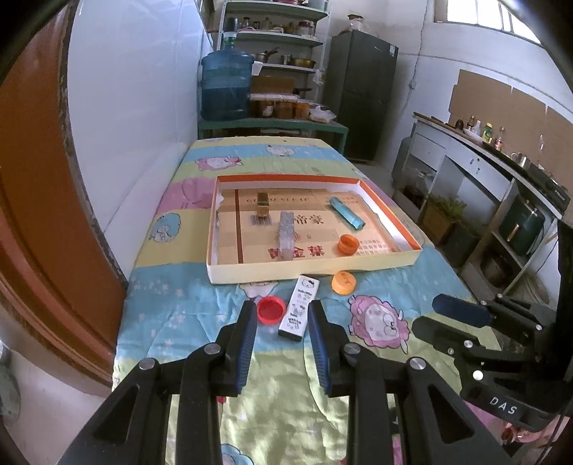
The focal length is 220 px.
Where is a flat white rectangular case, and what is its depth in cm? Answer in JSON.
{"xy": [299, 308], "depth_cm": 22.3}
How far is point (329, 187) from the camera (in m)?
0.439
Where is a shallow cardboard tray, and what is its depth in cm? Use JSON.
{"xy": [312, 265], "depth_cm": 25.1}
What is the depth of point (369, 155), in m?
2.212
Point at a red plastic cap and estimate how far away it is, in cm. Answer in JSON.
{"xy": [271, 310], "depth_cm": 22.1}
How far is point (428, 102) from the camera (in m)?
1.405
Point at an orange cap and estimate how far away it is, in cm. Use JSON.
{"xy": [348, 244], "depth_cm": 31.5}
